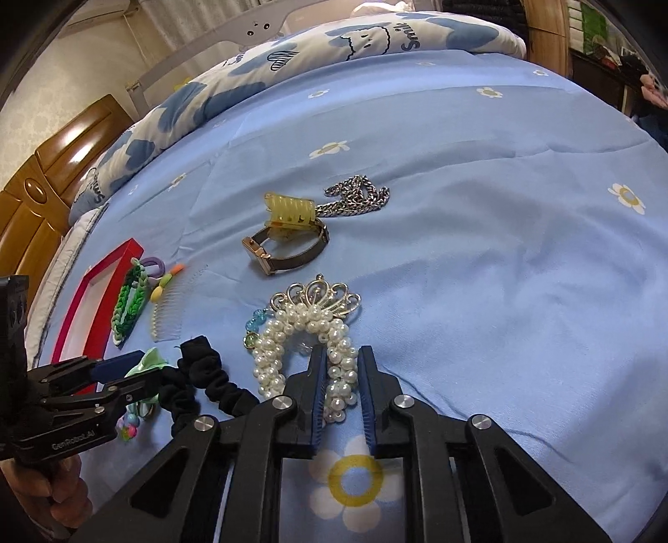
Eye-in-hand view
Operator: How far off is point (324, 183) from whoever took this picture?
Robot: 9.2 inches.
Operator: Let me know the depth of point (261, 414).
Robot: 2.8 inches.
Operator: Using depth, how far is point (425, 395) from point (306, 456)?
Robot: 2.5 inches.
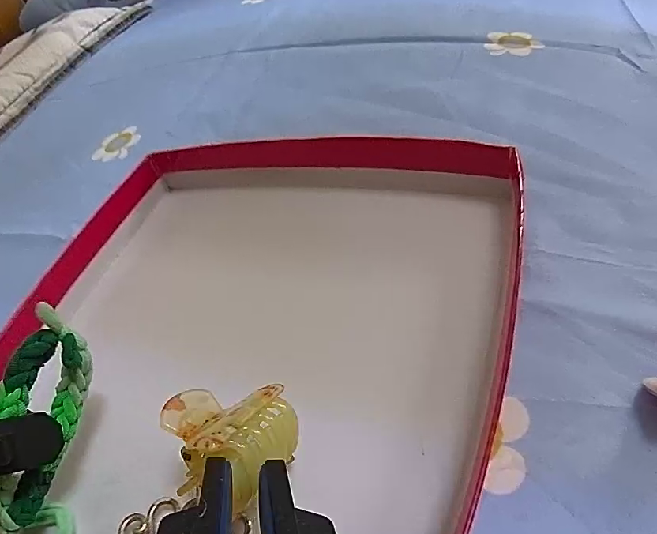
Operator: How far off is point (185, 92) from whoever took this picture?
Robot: 15.6 inches.
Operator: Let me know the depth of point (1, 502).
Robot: 5.2 inches.
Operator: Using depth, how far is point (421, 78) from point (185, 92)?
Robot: 8.0 inches.
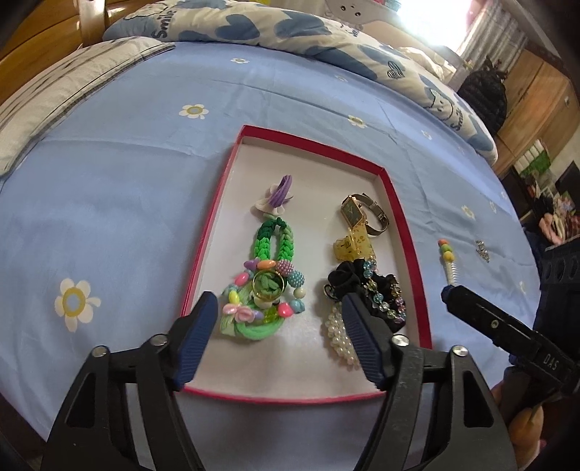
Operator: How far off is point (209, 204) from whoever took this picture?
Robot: 8.3 inches.
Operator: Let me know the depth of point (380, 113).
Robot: 19.3 inches.
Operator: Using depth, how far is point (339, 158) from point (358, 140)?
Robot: 4.5 inches.
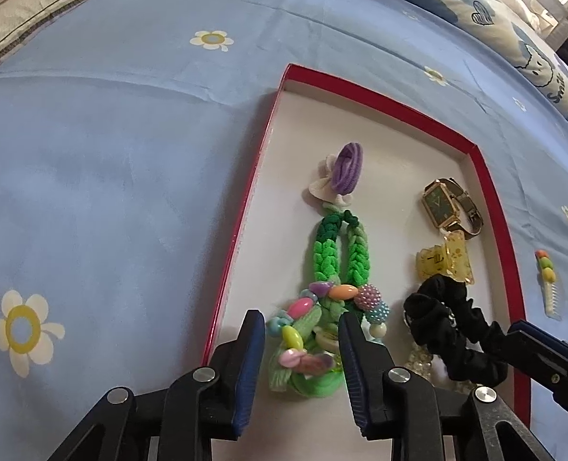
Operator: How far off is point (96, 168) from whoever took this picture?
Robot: 6.4 inches.
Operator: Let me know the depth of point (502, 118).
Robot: 14.9 inches.
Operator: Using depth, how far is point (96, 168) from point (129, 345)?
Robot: 4.5 inches.
